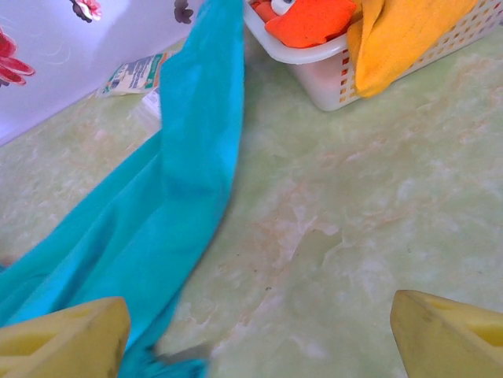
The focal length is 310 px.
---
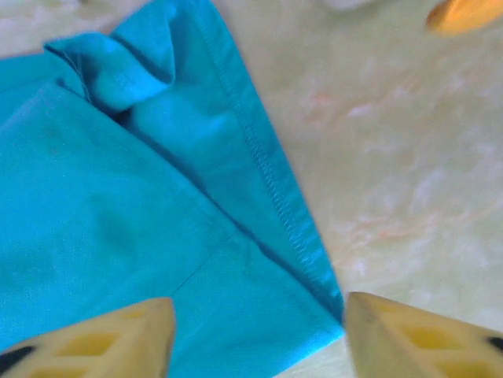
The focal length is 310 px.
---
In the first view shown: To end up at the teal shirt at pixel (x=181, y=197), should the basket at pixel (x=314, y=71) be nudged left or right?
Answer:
left
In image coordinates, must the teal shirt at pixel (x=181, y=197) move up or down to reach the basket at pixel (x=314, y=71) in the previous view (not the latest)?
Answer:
up
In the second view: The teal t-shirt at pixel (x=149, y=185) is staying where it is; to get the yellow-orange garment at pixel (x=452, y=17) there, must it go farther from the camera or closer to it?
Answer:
farther
